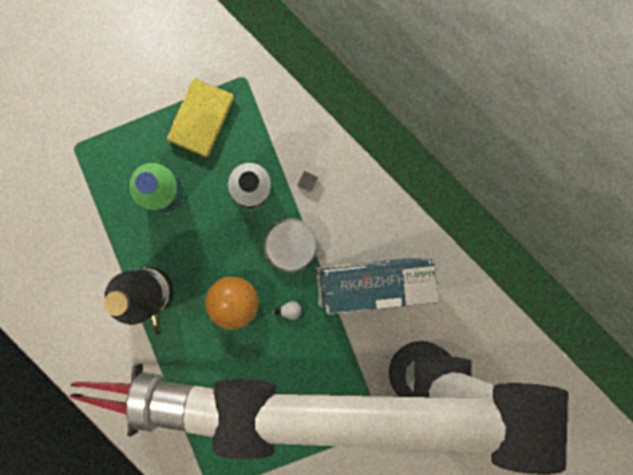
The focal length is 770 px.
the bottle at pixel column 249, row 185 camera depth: 110 cm
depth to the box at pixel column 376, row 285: 108 cm
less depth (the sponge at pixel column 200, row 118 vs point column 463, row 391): point column 463, row 391
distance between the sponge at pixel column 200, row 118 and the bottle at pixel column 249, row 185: 19 cm
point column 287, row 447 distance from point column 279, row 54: 119 cm
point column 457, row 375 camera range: 106 cm
